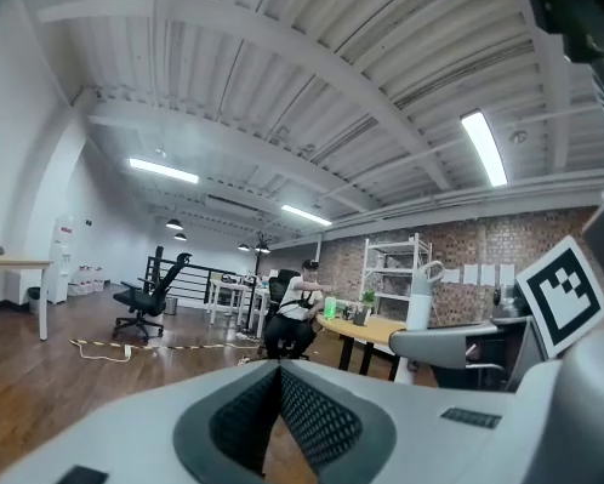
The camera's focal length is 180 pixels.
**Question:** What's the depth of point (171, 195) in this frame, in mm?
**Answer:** ~6920mm

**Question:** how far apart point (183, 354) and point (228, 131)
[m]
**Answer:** ~4.327m

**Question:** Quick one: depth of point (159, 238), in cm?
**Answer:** ~724.4cm

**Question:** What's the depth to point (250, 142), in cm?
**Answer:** ~371.0cm

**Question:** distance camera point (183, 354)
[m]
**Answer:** ~2.184m

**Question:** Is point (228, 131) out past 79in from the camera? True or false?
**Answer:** true

